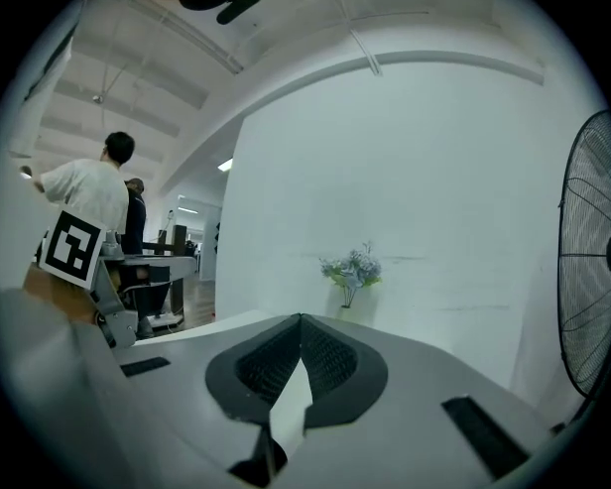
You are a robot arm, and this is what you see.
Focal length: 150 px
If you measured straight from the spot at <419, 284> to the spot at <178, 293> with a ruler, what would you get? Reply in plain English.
Around 2394 mm, point to point.
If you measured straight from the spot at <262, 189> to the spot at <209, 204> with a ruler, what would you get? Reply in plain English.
Around 4456 mm, point to point.
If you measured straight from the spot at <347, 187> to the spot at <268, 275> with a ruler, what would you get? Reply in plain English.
Around 500 mm, point to point.
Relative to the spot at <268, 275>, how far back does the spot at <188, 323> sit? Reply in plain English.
Around 930 mm deeper.
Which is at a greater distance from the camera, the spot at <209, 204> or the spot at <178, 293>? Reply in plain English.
Probably the spot at <209, 204>.
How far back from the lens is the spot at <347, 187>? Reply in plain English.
The spot at <347, 187> sits about 530 mm away.
